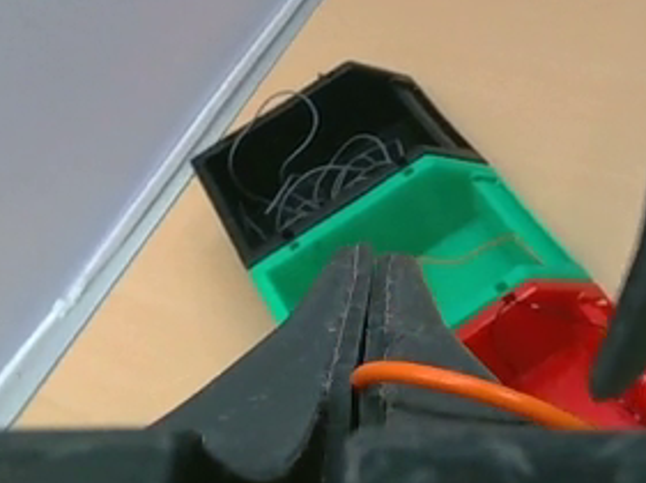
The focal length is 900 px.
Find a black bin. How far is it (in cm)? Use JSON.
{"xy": [274, 182], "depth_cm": 66.8}
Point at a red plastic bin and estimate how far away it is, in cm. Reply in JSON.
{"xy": [539, 336], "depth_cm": 54.7}
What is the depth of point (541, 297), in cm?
52.3
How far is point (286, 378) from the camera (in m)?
0.090
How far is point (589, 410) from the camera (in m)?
0.542
